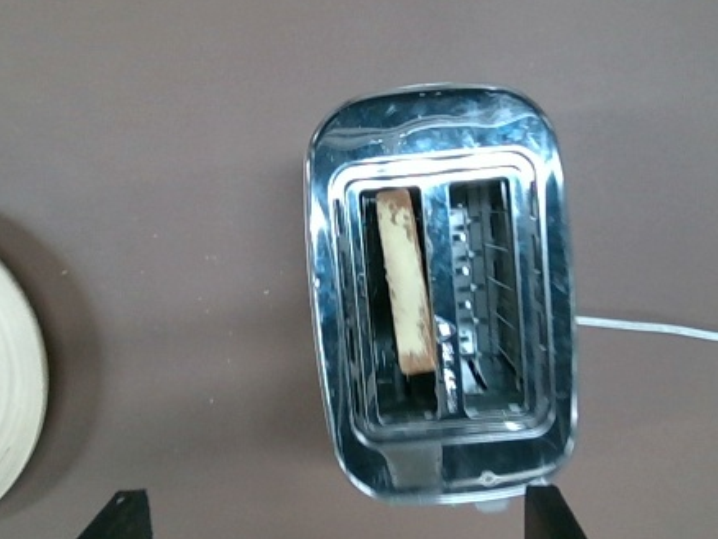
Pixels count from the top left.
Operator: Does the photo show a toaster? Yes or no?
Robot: yes
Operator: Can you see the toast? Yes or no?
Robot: yes
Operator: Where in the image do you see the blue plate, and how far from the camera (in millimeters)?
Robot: no blue plate in this image
